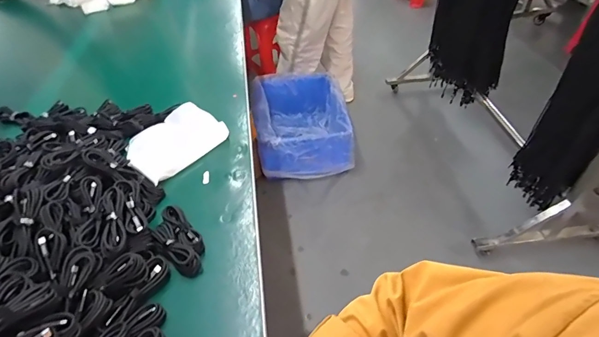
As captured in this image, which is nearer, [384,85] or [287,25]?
[287,25]

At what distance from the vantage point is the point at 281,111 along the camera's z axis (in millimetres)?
1887

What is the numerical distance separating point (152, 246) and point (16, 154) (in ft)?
0.983

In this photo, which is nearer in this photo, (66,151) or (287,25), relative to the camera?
(66,151)

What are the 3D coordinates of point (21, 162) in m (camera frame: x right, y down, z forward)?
(-0.468, -0.010, 0.604)

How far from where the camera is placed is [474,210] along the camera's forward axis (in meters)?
1.469

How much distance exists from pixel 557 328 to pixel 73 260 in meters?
0.518

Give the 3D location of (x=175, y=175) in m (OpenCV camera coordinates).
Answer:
(-0.229, 0.012, 0.663)

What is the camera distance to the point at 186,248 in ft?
1.709

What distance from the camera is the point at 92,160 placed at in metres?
0.604

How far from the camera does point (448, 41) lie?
1612 millimetres

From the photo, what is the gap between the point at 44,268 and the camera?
0.472 m

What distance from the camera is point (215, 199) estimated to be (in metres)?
0.625

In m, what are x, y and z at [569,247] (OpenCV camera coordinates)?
(0.995, 0.293, 1.320)

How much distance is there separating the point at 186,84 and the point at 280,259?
88.3 centimetres

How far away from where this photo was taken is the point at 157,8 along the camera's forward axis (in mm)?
1376

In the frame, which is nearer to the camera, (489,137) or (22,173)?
(22,173)

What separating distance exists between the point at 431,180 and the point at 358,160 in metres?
0.339

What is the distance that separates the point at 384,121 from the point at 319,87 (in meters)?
0.425

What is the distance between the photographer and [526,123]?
7.291 ft

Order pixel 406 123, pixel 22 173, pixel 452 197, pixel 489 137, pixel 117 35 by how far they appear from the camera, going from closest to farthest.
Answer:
pixel 22 173, pixel 117 35, pixel 452 197, pixel 489 137, pixel 406 123

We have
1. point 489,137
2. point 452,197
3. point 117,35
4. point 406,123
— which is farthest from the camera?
point 406,123

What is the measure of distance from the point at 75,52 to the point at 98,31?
34.4 centimetres
